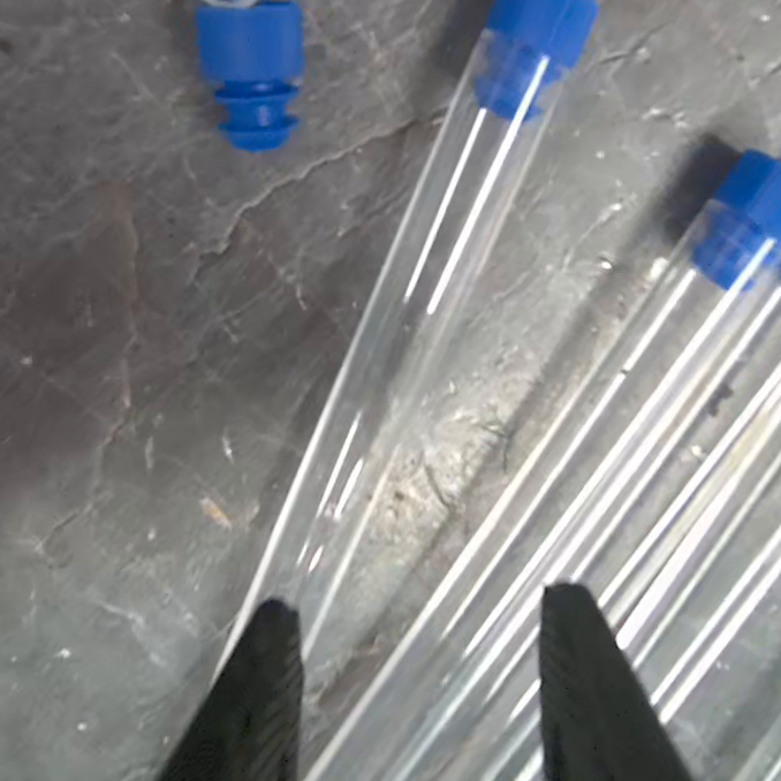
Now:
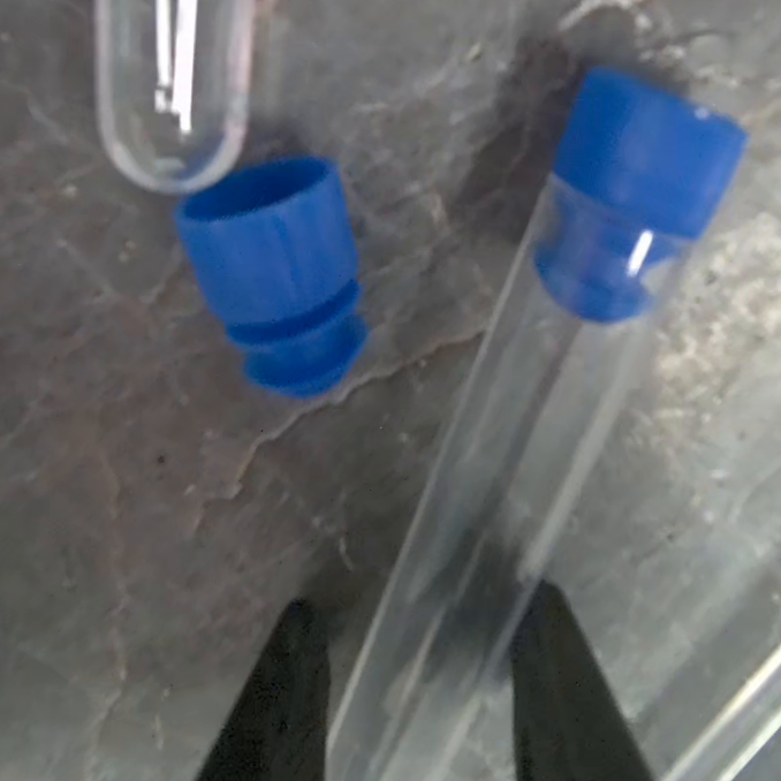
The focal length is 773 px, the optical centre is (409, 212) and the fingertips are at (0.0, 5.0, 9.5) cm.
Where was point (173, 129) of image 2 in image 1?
out of view
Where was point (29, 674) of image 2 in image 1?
[52, 405]
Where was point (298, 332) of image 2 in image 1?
[284, 99]
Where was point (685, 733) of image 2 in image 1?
[533, 440]
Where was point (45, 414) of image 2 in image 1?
[89, 184]
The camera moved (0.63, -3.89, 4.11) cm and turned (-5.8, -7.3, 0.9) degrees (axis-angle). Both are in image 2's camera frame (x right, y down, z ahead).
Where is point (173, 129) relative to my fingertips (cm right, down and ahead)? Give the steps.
Match in image 1: out of view, so can't triangulate
Depth by eye ~ 8.0 cm
Right of the camera = (x - centre x) * depth / focal length = (173 - 409) * 8.0 / 773 = -2.4 cm
Down from the camera = (y - centre y) * depth / focal length = (129 - 212) * 8.0 / 773 = -0.9 cm
From the fingertips = (right, down, depth) - fingertips = (-2.4, -0.9, 8.0) - (0.0, 5.0, 9.5) = (-2.4, -5.9, -1.5) cm
If I closed now, would that point be between the fingertips? no
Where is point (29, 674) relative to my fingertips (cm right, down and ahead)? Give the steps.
Match in image 1: (52, 405)
Lens distortion: small
Without the rotation = (52, 405) rotated by (5.8, 7.3, -0.9) degrees = (173, 321)
Disparity in y = 321 - 674 = -353 px
Pixels from centre = 321 - 212 = 109 px
Depth = (focal length * move down - pixels from centre * move ahead) / disparity = (773 * (-3.89) - 109 * 4.11) / (-353) = (-3006.97 - 447.99) / (-353) = -3454.96 / (-353) = 9.8 cm
Right of the camera ~ -4.8 cm
Down from the camera ~ 5.5 cm
From the fingertips = (right, down, depth) - fingertips = (-4.8, 5.5, 9.8) - (0.0, 5.0, 9.5) = (-4.8, 0.5, 0.3) cm
If I closed now, would that point be between the fingertips? maybe
